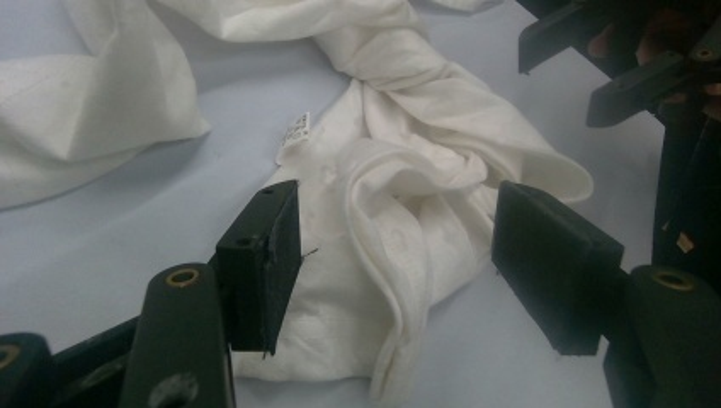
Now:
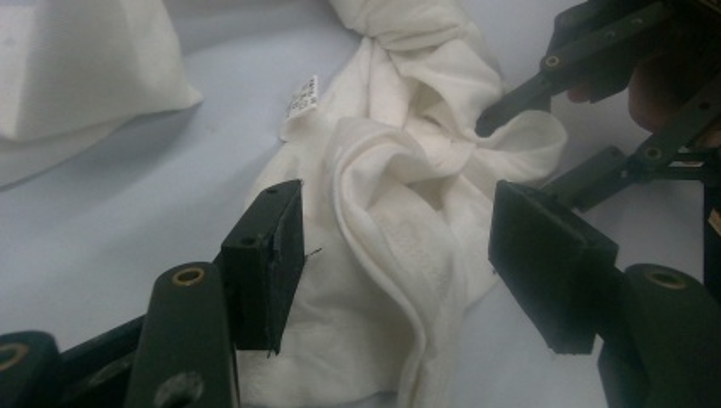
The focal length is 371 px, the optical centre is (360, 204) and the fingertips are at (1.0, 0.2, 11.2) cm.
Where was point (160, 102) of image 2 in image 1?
[178, 132]
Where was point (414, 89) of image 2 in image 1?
[405, 121]
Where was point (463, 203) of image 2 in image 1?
[437, 220]
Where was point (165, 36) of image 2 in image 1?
[186, 80]
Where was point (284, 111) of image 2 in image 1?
[280, 141]
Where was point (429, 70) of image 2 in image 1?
[420, 104]
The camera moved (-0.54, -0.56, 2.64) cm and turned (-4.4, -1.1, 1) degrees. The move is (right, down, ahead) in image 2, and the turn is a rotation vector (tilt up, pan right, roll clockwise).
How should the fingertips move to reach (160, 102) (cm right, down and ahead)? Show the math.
Same point in image 1: (178, 132)
Lens distortion: small
Without the rotation = (178, 132) rotated by (4.4, 1.1, -1) degrees = (182, 106)
Disparity in x = 182 − 160 = 22 px
Pixels from centre = 182 − 360 = -178 px
Depth = (focal length × move right − pixels from centre × move ahead) / disparity = (371 × (-0.54) − (-178) × 2.64) / 22 = (-200.34 − (-469.92)) / 22 = 269.58 / 22 = 12.3 cm
Right of the camera = (x − centre x) × depth / focal length = (160 − 360) × 12.3 / 371 = -6.6 cm
Down from the camera = (y − centre y) × depth / focal length = (102 − 204) × 12.3 / 371 = -3.4 cm
Offset = (right, down, depth) − fingertips = (-6.6, -3.4, 12.3) − (1.0, 0.2, 11.2) = (-7.6, -3.6, 1.1) cm
Between the fingers? no
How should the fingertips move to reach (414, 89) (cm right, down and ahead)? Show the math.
Same point in image 1: (405, 121)
Lens distortion: small
Without the rotation = (405, 121) rotated by (4.4, 1.1, -1) degrees = (412, 89)
Disparity in x = 412 − 414 = -2 px, too small to triangulate
Depth by eye ≈ 16.7 cm
Right of the camera = (x − centre x) × depth / focal length = (414 − 360) × 16.7 / 371 = 2.4 cm
Down from the camera = (y − centre y) × depth / focal length = (89 − 204) × 16.7 / 371 = -5.2 cm
Offset = (right, down, depth) − fingertips = (2.4, -5.2, 16.7) − (1.0, 0.2, 11.2) = (1.4, -5.4, 5.5) cm
Between the fingers? no
